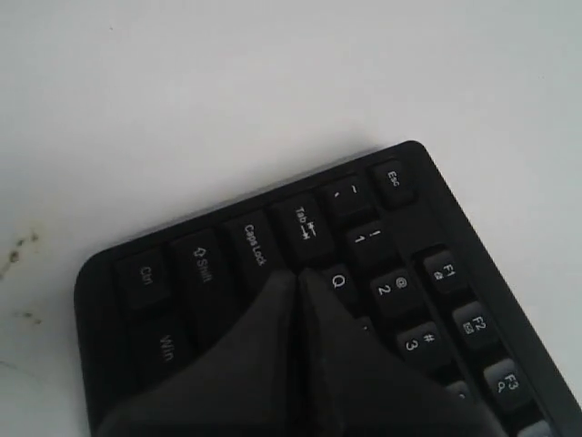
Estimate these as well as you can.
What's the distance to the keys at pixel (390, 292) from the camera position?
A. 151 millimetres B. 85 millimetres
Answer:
A. 151 millimetres
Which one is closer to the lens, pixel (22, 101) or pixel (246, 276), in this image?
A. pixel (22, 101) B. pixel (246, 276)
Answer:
B. pixel (246, 276)
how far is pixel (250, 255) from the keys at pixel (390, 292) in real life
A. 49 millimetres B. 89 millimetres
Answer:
A. 49 millimetres
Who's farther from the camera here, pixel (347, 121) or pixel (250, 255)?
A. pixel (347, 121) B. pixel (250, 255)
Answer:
A. pixel (347, 121)
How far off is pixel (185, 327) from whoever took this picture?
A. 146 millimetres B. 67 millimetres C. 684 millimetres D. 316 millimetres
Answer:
A. 146 millimetres
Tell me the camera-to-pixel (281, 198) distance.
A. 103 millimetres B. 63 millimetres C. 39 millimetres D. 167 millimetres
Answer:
D. 167 millimetres
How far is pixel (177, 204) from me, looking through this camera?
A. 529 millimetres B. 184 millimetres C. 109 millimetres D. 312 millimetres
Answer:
B. 184 millimetres
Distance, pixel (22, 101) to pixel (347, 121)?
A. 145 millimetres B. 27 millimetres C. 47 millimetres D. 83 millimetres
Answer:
A. 145 millimetres
